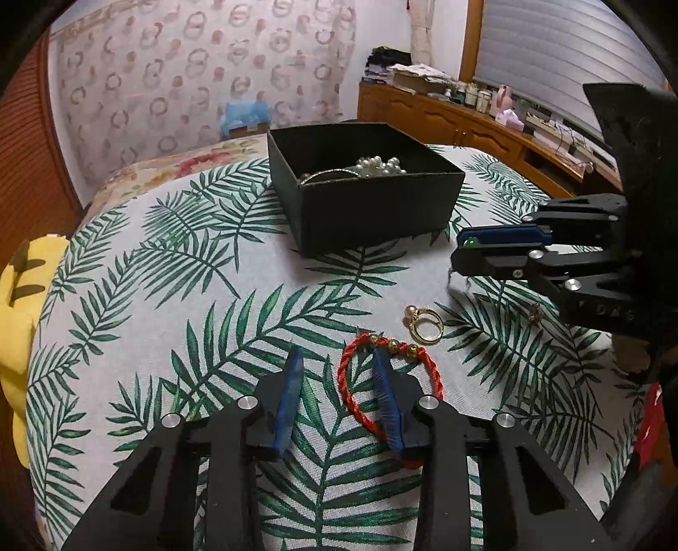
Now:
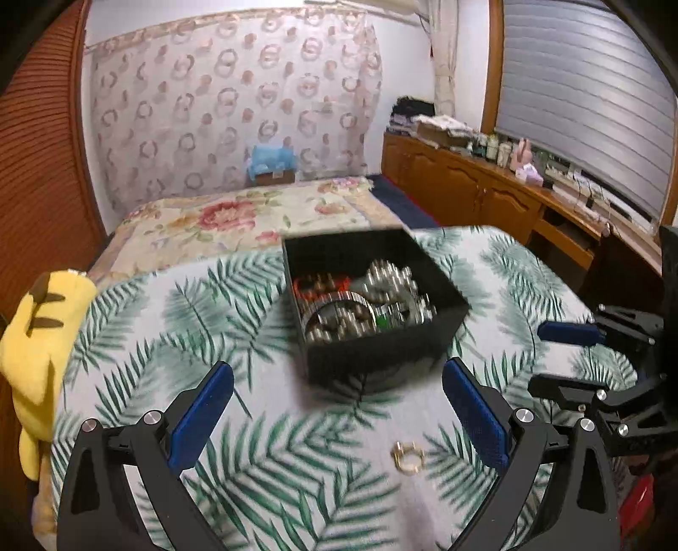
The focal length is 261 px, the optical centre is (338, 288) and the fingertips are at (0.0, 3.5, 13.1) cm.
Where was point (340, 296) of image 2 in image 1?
[331, 171]
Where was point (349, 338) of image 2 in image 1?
[346, 181]
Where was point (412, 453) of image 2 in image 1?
[427, 321]
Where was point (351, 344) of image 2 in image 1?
[348, 191]
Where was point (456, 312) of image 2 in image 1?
[451, 175]
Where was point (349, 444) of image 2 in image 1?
[355, 314]
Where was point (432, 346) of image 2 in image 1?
[429, 222]
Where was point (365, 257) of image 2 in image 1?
[352, 154]
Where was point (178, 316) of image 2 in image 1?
[159, 223]
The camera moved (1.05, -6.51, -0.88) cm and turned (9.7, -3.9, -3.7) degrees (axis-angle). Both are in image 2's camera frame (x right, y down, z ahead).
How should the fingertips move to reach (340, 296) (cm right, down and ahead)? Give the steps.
Match in image 1: (331, 171)
Lens distortion: too large to triangulate
Estimated depth ≈ 21.4 cm
Right of the camera = (x - centre x) × depth / focal length = (340 - 338) × 21.4 / 261 = 0.2 cm
Down from the camera = (y - centre y) × depth / focal length = (296 - 288) × 21.4 / 261 = 0.7 cm
From the fingertips = (right, down, depth) - fingertips = (0.2, 0.7, 21.4) - (0.0, 3.5, 13.1) = (0.2, -2.8, 8.3) cm
Between the fingers? no
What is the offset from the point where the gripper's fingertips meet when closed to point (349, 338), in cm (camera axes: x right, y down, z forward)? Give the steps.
Match in image 1: (346, 181)
Lens distortion: small
Without the rotation = (346, 181) rotated by (-9.7, 3.9, 3.7) degrees = (368, 231)
Disparity in y = 231 - 338 = -107 px
Pixels from centre = 231 - 288 = -57 px
Depth = (focal length × move down - pixels from centre × move ahead) / disparity = (261 × (-6.51) - (-57) × (-0.88)) / (-107) = (-1699.11 - 50.16) / (-107) = -1749.27 / (-107) = 16.3 cm
Right of the camera = (x - centre x) × depth / focal length = (349 - 338) × 16.3 / 261 = 0.7 cm
Down from the camera = (y - centre y) × depth / focal length = (338 - 288) × 16.3 / 261 = 3.1 cm
From the fingertips = (right, down, depth) - fingertips = (0.7, 3.1, 16.3) - (0.0, 3.5, 13.1) = (0.7, -0.4, 3.2) cm
Between the fingers? no
